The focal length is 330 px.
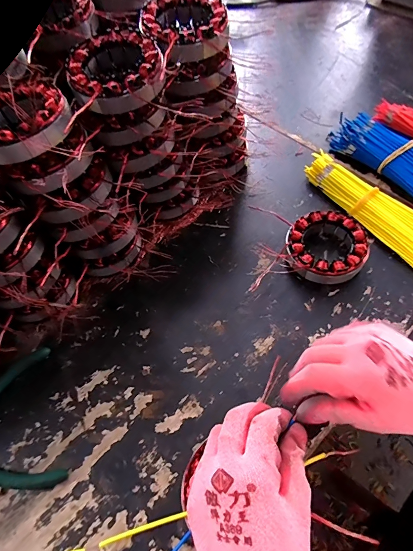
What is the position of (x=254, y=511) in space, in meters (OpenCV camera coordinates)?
(0.028, 0.141, 0.197)

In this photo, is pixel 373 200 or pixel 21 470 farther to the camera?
pixel 373 200

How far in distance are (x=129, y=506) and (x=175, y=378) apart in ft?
0.365

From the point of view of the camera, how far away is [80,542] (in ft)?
0.878

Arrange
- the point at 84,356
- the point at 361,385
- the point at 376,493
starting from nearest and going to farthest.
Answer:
1. the point at 361,385
2. the point at 84,356
3. the point at 376,493

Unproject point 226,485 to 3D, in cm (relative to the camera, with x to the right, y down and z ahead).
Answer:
(1.2, 13.3, 20.8)

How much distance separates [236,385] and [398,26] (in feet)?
2.522

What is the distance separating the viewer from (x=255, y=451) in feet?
0.708

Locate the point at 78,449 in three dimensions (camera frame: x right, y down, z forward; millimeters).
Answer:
(-119, 162, 306)

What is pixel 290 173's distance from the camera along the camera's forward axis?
468 millimetres

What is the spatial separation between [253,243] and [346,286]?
0.119m

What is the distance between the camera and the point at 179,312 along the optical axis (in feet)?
1.223

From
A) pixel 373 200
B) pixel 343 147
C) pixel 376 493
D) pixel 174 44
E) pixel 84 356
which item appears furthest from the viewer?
pixel 376 493

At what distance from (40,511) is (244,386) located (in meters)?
0.206

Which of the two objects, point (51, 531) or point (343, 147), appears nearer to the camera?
point (51, 531)

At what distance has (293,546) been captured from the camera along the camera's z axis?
197 millimetres

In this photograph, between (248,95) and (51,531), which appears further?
(248,95)

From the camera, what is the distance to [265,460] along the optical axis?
213mm

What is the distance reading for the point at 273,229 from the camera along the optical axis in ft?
1.373

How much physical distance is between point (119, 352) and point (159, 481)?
0.129 m

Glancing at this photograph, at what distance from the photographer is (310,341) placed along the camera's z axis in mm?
341

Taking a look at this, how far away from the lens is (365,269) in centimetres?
38.1

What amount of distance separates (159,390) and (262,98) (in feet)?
1.599
